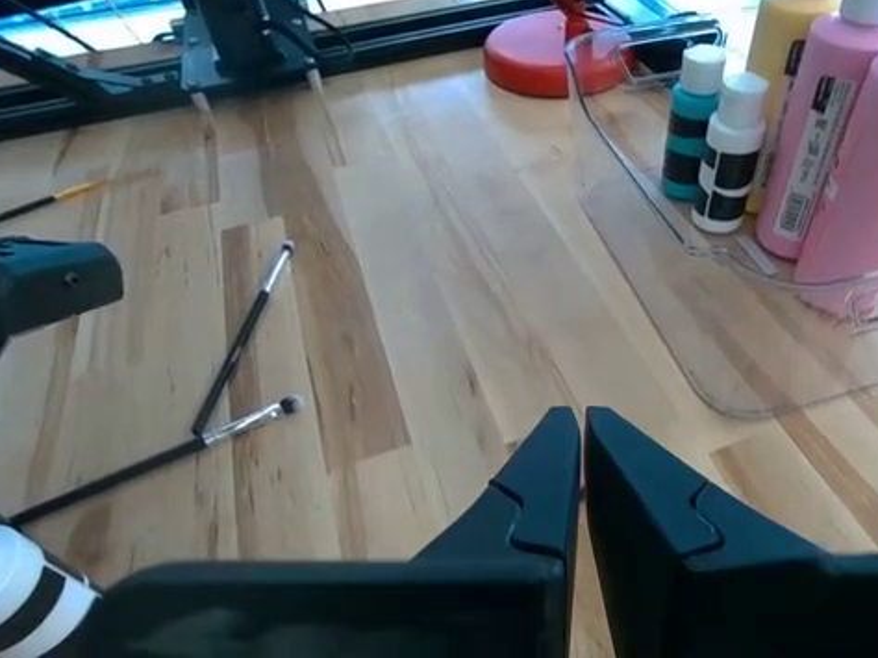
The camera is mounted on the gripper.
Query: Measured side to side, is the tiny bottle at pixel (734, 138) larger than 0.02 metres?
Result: yes
